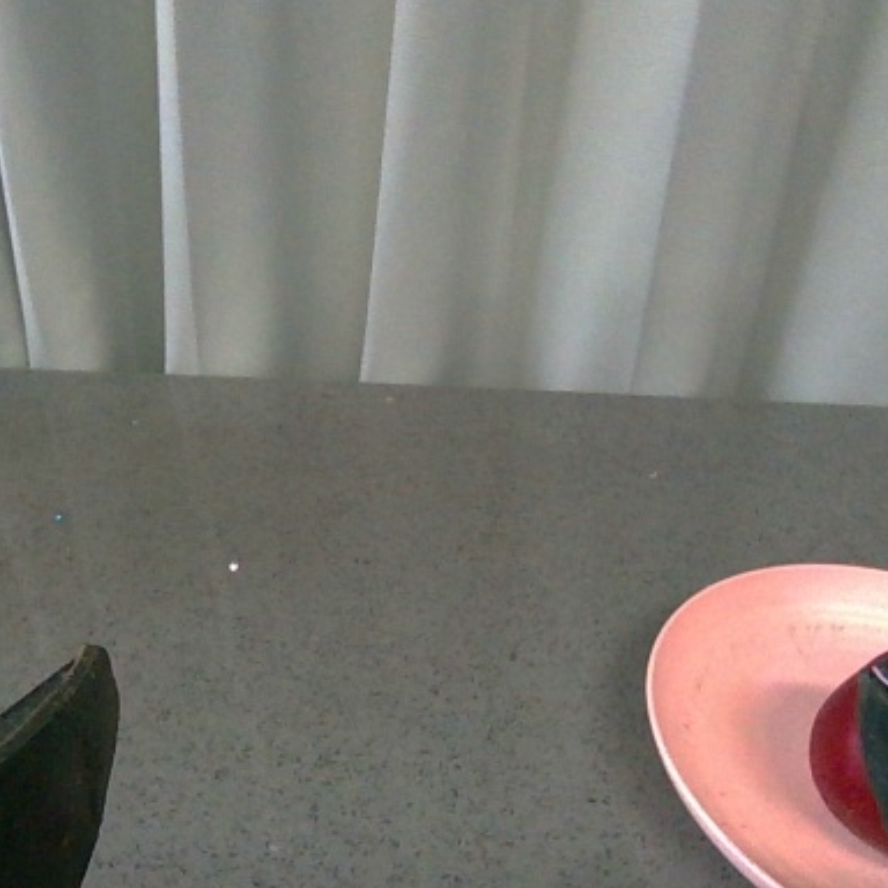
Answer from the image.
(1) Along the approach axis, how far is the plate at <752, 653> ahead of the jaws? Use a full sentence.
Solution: Ignoring sideways offset, the plate at <752, 653> is ahead of the fingertips along the approach axis by 11 in.
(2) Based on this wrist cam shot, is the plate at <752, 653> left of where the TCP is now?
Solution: no
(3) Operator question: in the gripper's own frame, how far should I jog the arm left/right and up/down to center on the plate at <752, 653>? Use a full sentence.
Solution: The sideways and vertical offset from the gripper's axis to the plate at <752, 653> is 7 in right and 9 in down.
